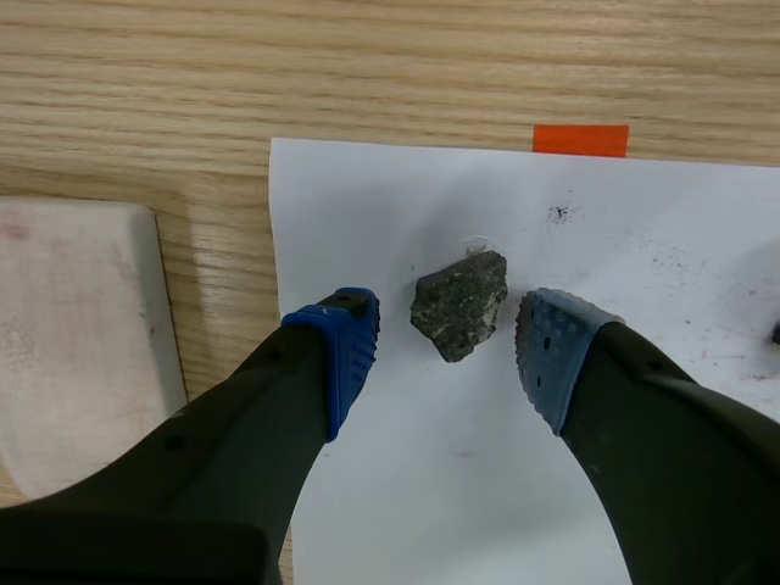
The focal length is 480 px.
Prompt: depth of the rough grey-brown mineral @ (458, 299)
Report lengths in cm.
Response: Close to 10.4 cm.

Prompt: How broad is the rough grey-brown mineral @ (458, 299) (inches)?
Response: 1.0 in

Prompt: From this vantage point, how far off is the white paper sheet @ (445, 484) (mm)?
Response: It's roughly 149 mm from the lens.

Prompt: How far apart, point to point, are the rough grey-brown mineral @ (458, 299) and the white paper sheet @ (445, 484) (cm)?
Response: approx 7.3 cm

